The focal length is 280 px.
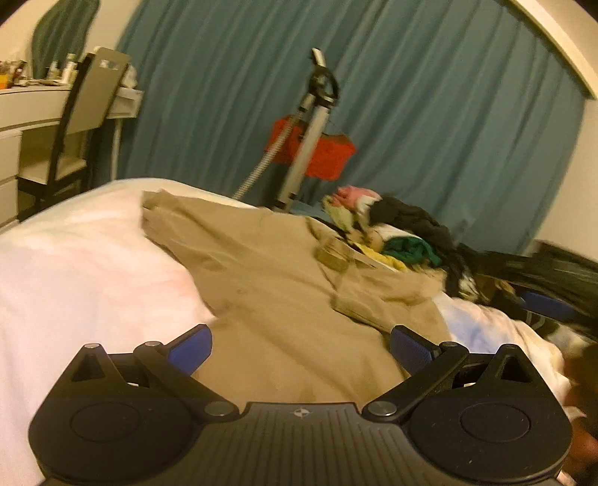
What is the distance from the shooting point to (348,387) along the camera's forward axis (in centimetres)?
25.1

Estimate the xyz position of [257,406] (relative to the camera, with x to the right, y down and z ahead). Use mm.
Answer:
(-10, 35, 60)

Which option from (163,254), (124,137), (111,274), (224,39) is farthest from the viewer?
(124,137)

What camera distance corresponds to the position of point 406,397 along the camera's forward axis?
64 mm

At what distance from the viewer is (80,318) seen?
0.185m

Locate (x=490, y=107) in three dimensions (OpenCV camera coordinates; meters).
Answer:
(1.140, -0.922, 1.187)

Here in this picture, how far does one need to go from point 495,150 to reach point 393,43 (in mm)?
879

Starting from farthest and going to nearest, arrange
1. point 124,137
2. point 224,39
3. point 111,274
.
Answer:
point 124,137
point 224,39
point 111,274

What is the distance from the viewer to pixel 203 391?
0.066 meters

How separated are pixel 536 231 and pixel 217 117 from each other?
87.67 inches

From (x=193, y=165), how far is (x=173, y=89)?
487 mm

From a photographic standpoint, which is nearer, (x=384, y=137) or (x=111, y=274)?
(x=111, y=274)

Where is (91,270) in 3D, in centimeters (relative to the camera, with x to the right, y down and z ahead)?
(-21.6, 1.0, 22.7)

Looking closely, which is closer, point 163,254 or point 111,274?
point 111,274

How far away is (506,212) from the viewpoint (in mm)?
1490

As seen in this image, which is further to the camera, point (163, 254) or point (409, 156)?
point (409, 156)

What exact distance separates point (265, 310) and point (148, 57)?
1.723m

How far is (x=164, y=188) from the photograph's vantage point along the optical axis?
394 mm

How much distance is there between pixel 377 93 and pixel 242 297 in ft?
4.622

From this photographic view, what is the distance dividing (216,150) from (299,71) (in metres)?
0.640

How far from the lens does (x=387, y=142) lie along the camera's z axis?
1.375 metres

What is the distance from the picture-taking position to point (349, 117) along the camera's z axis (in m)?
1.325

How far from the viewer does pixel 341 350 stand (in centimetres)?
29.0
